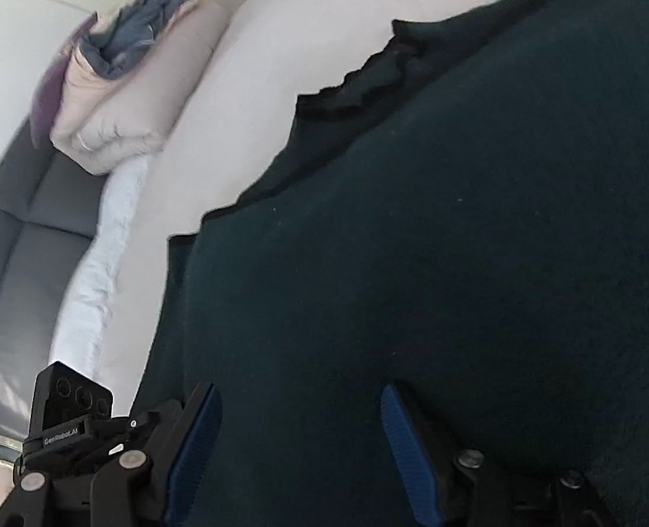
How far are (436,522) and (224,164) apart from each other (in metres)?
0.452

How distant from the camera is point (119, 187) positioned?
1035mm

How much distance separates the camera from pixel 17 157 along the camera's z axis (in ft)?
3.451

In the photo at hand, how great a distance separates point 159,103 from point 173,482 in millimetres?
1100

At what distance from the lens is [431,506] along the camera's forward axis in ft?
0.208

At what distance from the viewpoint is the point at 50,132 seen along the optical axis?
0.967 meters

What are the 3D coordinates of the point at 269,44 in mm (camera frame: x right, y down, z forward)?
(-85, -366, 520)

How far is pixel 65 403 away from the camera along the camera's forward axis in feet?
0.711

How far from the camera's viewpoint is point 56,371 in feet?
0.728

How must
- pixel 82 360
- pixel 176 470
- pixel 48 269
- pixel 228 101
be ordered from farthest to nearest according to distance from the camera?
pixel 48 269 > pixel 82 360 > pixel 228 101 > pixel 176 470

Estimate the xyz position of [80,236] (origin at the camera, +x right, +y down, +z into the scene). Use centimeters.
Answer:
(-94.1, -12.1, 117.5)

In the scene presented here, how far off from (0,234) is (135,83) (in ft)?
2.612

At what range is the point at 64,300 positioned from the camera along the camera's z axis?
962mm

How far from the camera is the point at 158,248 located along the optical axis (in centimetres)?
56.3

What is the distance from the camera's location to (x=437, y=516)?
59 millimetres

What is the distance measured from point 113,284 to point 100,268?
0.094 metres

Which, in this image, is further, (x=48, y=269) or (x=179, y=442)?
(x=48, y=269)

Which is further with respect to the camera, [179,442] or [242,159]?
[242,159]

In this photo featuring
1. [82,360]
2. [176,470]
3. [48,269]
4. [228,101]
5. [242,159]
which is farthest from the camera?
[48,269]

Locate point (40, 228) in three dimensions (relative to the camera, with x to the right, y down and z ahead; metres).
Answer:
(-1.091, -0.162, 1.086)

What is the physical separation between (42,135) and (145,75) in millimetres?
491

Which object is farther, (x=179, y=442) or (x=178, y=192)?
(x=178, y=192)

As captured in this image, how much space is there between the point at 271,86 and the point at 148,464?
447mm
